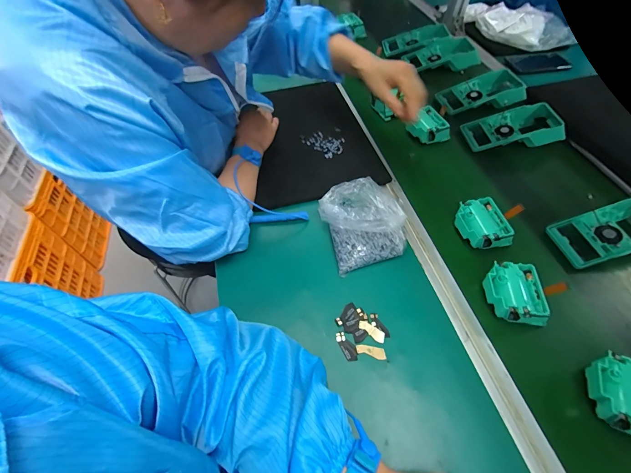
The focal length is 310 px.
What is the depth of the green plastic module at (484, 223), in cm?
49.0
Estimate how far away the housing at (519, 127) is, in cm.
62.7
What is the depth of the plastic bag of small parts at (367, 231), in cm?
47.7
